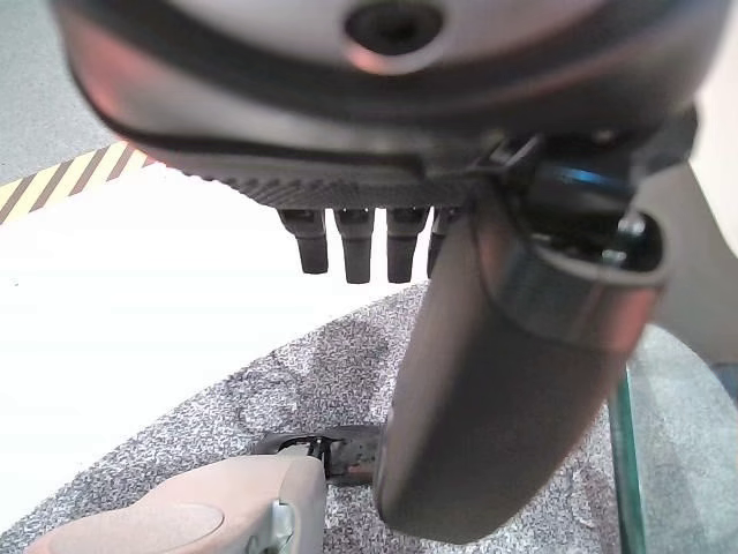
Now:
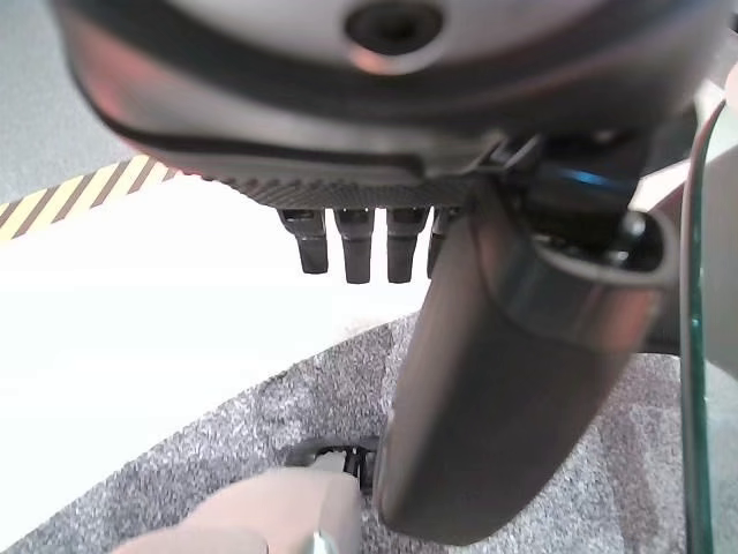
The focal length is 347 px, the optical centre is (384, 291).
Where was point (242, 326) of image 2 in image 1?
[197, 324]
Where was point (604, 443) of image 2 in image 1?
hidden
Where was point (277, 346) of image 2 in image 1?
[235, 343]
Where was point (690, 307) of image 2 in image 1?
hidden
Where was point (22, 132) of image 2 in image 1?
out of view
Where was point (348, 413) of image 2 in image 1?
[313, 406]
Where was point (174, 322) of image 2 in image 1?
[123, 325]
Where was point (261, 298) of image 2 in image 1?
[216, 295]
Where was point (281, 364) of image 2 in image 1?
[241, 360]
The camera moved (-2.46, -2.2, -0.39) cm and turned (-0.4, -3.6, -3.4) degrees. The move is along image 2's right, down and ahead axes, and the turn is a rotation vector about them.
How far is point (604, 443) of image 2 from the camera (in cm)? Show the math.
Same point in image 1: hidden, so can't triangulate
Depth ≈ 48.7 cm
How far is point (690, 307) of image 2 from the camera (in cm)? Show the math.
Same point in image 1: hidden, so can't triangulate
Depth ≈ 17.7 cm
